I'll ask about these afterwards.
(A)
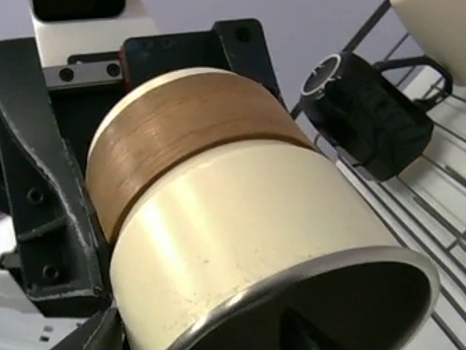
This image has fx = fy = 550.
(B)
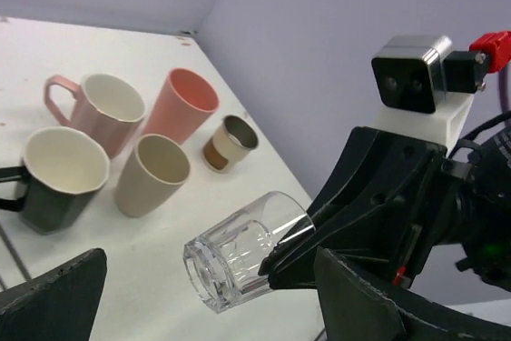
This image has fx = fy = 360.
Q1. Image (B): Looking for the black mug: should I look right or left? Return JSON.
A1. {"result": "left"}

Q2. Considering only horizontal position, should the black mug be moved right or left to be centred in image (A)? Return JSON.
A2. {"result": "left"}

